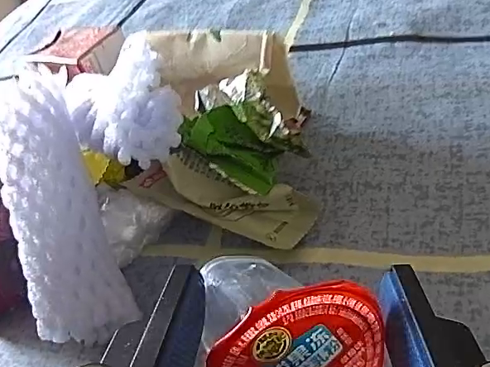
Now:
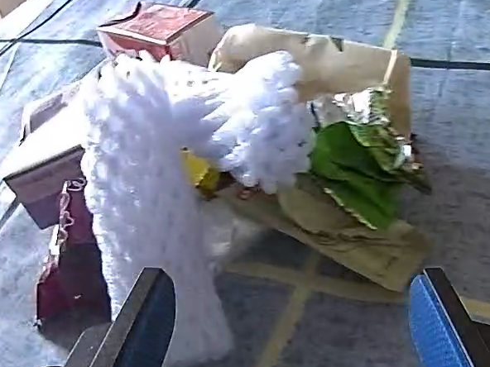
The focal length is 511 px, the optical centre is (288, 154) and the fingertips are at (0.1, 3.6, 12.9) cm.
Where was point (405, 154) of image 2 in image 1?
[276, 122]
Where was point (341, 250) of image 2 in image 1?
[233, 219]
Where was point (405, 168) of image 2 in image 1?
[278, 135]
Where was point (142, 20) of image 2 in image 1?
[60, 45]
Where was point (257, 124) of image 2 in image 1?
[124, 108]
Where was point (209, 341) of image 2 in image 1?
[114, 316]
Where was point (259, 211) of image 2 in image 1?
[159, 194]
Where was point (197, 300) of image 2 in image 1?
[104, 281]
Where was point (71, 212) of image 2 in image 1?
out of view
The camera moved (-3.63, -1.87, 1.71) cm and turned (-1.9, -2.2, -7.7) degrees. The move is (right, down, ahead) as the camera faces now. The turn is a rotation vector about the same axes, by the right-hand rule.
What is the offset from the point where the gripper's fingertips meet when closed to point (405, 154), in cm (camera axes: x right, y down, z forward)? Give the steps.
Match in image 1: (276, 122)
Lens distortion: small
Corrected for the turn = (276, 122) rotated by (1.9, 2.2, 7.7) degrees = (301, 105)
Parallax in x = 301 - 405 = -104 px
Pixels from centre = 301 - 288 = 13 px
Depth = (focal length * move right - pixels from centre * move ahead) / parallax = (511 * (-3.63) - 13 * 1.71) / (-104) = (-1854.93 - 22.23) / (-104) = -1877.16 / (-104) = 18.0 cm
Right of the camera = (x - centre x) * depth / focal length = (405 - 288) * 18.0 / 511 = 4.1 cm
Down from the camera = (y - centre y) * depth / focal length = (154 - 154) * 18.0 / 511 = 0.0 cm
Offset = (right, down, depth) - fingertips = (4.1, 0.0, 18.0) - (0.1, 3.6, 12.9) = (4.0, -3.6, 5.1) cm
Is that point where the fingertips would close? no
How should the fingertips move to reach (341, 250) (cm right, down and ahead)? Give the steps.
Match in image 1: (233, 219)
Lens distortion: small
Corrected for the turn = (233, 219) rotated by (1.9, 2.2, 7.7) degrees = (246, 195)
Parallax in x = 246 - 341 = -95 px
Pixels from centre = 246 - 288 = -42 px
Depth = (focal length * move right - pixels from centre * move ahead) / parallax = (511 * (-3.63) - (-42) * 1.71) / (-95) = (-1854.93 - (-71.82)) / (-95) = -1783.11 / (-95) = 18.8 cm
Right of the camera = (x - centre x) * depth / focal length = (341 - 288) * 18.8 / 511 = 1.9 cm
Down from the camera = (y - centre y) * depth / focal length = (250 - 154) * 18.8 / 511 = 3.5 cm
Offset = (right, down, depth) - fingertips = (1.9, 3.5, 18.8) - (0.1, 3.6, 12.9) = (1.8, -0.1, 5.9) cm
Is that point where the fingertips would close? no
